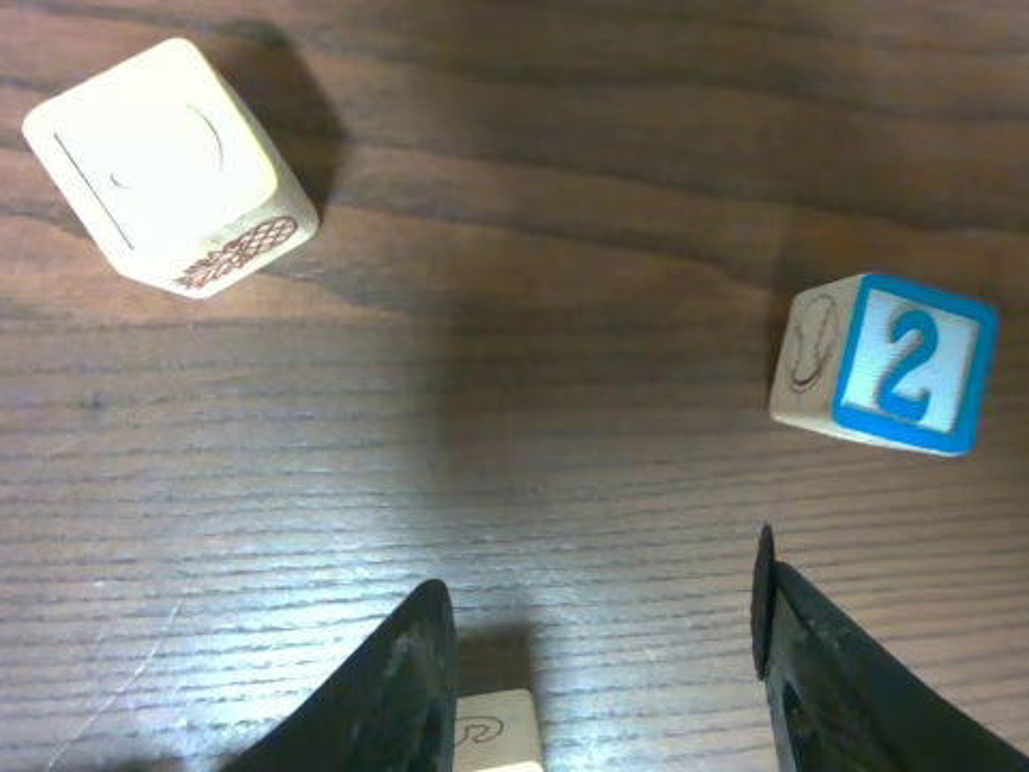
Q1. Scanning the photo from the right edge inward, does the block located at 153,146 show up earlier than the cube located at 496,717?
A1. No.

Q2. Sharing only one half of the picture, right or left, which half would mostly show the block located at 153,146?
A2. Left.

Q3. In pixel coordinates where y counts downward from the top row, which of the block located at 153,146 or the cube located at 496,717 has the smaller y value?
A3. The block.

Q4. Reading the image from its top edge downward, does the cube located at 496,717 come before the block located at 153,146?
A4. No.

